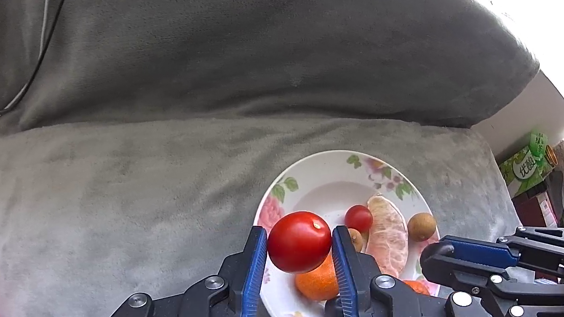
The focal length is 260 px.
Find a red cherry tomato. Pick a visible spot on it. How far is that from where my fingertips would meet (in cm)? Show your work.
Where the fingertips would meet: pixel (299, 233), depth: about 13.1 cm
Red cherry tomato: pixel (298, 243), depth: about 11.1 cm
Ahead = object depth - fingertip depth = 11.1 - 13.1 = -2.0 cm
Right of the fingertips: about 0.0 cm
Down from the fingertips: about -0.1 cm
Distance = sqrt(ahead^2 + right^2 + down^2) = sqrt((-2.0)^2 + 0.0^2 + (-0.1)^2) = 2.0 cm
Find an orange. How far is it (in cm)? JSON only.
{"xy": [317, 284], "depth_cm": 16.7}
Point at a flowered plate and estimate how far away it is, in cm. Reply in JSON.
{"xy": [324, 184], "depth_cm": 22.4}
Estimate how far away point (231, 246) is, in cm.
19.0
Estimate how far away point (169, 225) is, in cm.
18.2
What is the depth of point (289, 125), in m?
0.26
